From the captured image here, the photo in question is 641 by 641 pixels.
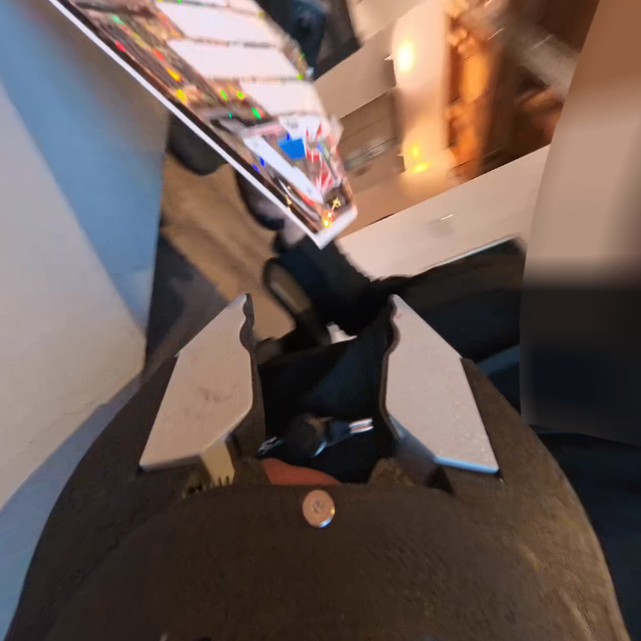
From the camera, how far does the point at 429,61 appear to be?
480.5 centimetres

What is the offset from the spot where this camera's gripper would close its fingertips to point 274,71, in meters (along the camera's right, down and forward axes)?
(-0.026, -0.127, 0.000)

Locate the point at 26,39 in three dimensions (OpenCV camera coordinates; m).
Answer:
(-0.131, -0.125, 0.120)

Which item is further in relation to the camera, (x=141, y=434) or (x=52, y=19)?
(x=52, y=19)

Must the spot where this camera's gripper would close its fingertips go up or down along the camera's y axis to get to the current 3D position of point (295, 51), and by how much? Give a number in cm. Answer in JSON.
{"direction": "up", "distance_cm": 16.4}

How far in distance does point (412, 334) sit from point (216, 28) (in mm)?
182

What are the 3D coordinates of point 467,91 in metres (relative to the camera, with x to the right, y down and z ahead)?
(2.463, -3.819, 4.494)

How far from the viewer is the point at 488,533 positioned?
47mm

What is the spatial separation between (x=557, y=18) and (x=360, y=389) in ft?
14.753

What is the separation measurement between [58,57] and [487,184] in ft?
10.777

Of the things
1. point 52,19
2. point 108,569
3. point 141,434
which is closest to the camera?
point 108,569

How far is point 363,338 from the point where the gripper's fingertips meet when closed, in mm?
137

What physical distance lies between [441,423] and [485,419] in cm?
1.2

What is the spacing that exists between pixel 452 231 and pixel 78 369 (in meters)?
3.015

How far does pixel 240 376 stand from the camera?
3.24 inches

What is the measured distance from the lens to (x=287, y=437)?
221 millimetres

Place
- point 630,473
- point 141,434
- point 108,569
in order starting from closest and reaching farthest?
point 108,569 → point 141,434 → point 630,473

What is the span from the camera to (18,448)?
74 millimetres

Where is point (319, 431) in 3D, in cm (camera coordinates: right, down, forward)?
(-0.1, 9.0, 21.8)

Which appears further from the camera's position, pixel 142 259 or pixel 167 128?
pixel 167 128

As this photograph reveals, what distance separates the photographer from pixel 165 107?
0.209 meters

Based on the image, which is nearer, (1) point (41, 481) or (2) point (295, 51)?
(1) point (41, 481)

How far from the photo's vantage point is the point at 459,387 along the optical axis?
0.260ft

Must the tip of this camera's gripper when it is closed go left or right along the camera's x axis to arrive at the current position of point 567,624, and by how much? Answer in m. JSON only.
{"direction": "right", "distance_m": 0.036}

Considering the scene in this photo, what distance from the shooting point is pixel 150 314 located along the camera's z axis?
0.132 meters

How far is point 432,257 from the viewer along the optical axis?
2618 mm

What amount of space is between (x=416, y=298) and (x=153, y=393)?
0.920 ft
